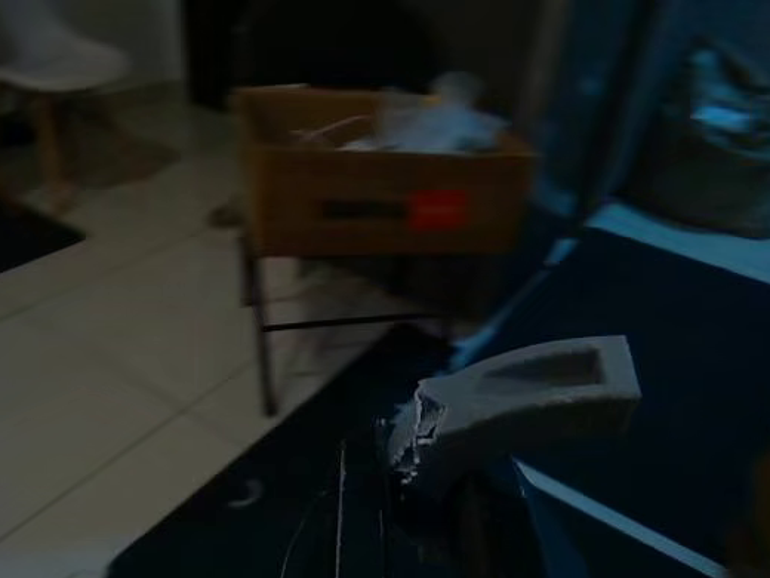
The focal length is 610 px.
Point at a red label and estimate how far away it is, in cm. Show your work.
Position in the image: (434, 208)
Endpoints: (410, 210), (467, 210)
Apparent size = 467 − 410 = 57 px
True size ≈ 9.2 cm
Distance from the camera = focal length × true size ÷ apparent size = 610 × 9.2 ÷ 57 = 98.5 cm
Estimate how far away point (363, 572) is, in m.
0.069
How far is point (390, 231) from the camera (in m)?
0.952
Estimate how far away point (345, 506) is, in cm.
7.7
